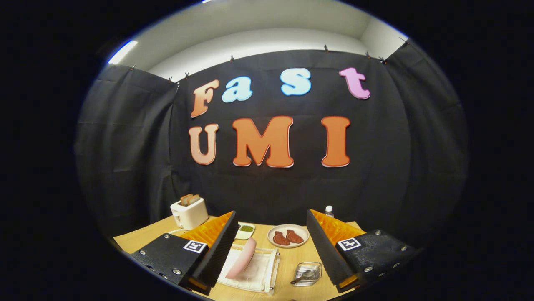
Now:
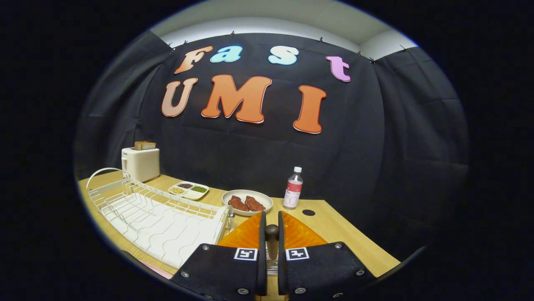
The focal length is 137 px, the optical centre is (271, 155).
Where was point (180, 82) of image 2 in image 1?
[201, 129]
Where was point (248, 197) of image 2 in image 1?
[288, 231]
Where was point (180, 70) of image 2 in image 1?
[196, 113]
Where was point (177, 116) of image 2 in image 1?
[210, 164]
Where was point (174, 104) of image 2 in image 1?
[203, 152]
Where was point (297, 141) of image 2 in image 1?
[327, 176]
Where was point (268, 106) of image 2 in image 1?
[295, 148]
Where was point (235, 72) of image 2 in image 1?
[253, 112]
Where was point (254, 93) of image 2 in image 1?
[279, 136]
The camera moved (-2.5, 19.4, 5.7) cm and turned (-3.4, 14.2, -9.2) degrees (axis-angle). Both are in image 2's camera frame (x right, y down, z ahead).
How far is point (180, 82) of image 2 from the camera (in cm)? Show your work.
In image 1: (201, 129)
Lens distortion: too large to triangulate
Depth ~ 61.6 cm
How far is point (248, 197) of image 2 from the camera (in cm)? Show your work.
In image 1: (288, 231)
Lens distortion: too large to triangulate
Depth ~ 52.0 cm
